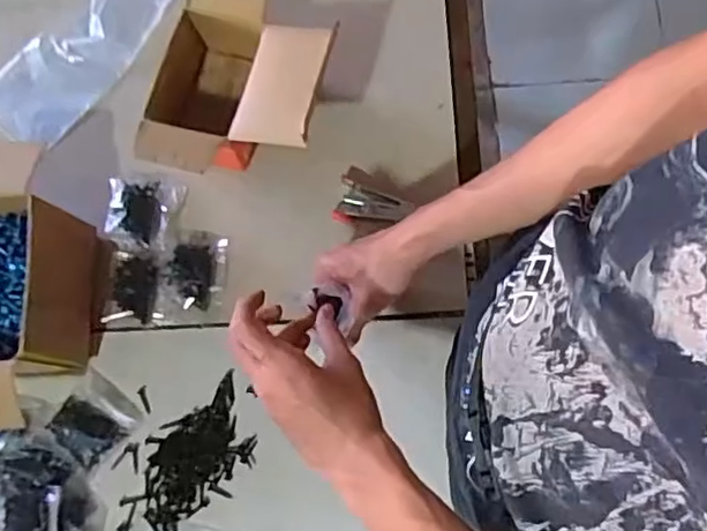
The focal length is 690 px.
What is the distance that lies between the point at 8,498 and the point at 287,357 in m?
0.334

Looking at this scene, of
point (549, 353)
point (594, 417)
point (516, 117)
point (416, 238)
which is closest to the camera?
point (594, 417)

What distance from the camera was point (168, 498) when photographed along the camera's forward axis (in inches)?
24.82

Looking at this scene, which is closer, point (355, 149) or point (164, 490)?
point (164, 490)

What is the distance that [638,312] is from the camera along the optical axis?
28.8 cm

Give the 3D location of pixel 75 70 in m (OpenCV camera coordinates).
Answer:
(-0.292, -0.205, 0.746)

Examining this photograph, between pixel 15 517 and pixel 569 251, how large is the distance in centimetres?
52.2

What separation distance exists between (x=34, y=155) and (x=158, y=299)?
171mm

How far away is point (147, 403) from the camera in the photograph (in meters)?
0.656

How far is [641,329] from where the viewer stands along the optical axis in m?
0.281

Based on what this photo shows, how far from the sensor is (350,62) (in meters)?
0.726

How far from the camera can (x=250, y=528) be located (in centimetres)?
61.8

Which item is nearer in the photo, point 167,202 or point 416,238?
point 416,238

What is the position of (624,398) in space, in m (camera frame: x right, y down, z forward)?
(0.116, 0.057, 0.293)

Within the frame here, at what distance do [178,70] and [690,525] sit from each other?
0.604m

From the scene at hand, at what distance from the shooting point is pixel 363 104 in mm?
715

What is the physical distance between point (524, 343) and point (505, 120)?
4.116 feet

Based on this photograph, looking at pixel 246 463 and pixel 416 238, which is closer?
pixel 416 238

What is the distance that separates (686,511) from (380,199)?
0.458 metres

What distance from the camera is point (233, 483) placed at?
631 millimetres

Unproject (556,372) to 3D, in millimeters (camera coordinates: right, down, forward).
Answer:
(98, 51, 329)

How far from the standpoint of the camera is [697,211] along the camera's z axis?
0.974 ft

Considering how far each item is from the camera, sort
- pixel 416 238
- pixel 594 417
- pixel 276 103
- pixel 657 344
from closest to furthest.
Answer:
pixel 657 344, pixel 594 417, pixel 416 238, pixel 276 103
